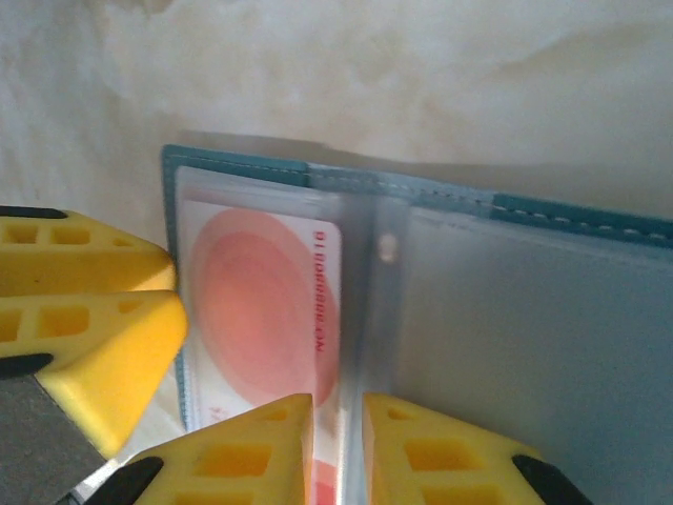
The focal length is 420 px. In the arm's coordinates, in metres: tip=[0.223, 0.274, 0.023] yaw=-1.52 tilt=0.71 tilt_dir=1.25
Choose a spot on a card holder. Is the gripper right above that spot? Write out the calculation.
Card holder: pixel (512, 315)
Where the gripper would land: (353, 403)
Gap right in the picture ≈ 0.032 m
Gap up in the picture ≈ 0.027 m
Picture right, in the arm's axes = (cos(yaw), sin(yaw)) = (cos(-1.52), sin(-1.52)) = (0.051, -0.999)
Picture up, in the arm's axes = (-sin(yaw), cos(yaw)) = (0.999, 0.051)
Move = gap right × picture right + gap up × picture up = 0.032 × (0.051, -0.999) + 0.027 × (0.999, 0.051) = (0.029, -0.031) m
Goal = tip + move = (0.223, 0.274) + (0.029, -0.031) = (0.252, 0.243) m
Distance to move = √(0.029² + (-0.031)²) = 0.042 m
Lined up (within 0.02 m)? 0.042 ≥ 0.02, so no
